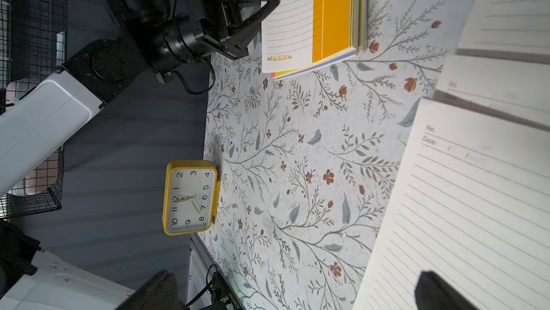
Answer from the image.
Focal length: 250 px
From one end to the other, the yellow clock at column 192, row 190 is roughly one hundred fifty-five millimetres.
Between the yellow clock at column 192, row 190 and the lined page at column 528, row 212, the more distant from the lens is the yellow clock.
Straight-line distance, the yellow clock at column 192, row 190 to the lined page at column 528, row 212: five hundred thirty-seven millimetres.
